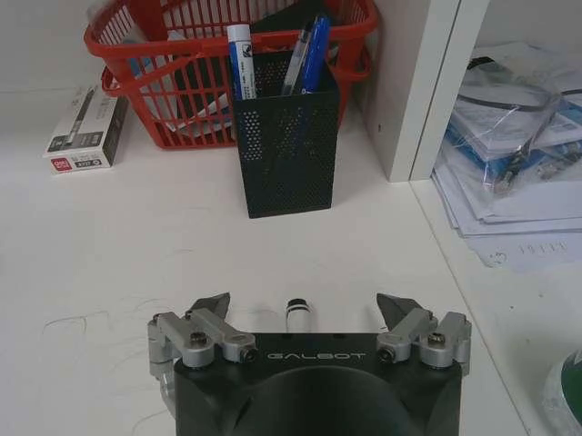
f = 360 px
the spot at pixel (332, 32) rearward offset from the spot at pixel (485, 386) = 6.9 cm.
Distance (the red basket at (192, 82), the white table at (110, 236)) = 15.1 cm.
the spot at pixel (484, 229) compared to the spot at pixel (430, 42), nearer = The spot at pixel (430, 42).
estimated depth of the spot at pixel (371, 314) = 24.2 cm.
nearer item, the spot at pixel (67, 317) vs the red basket at (192, 82) = The spot at pixel (67, 317).
distance from camera to the white table at (110, 236) = 29.6 cm.
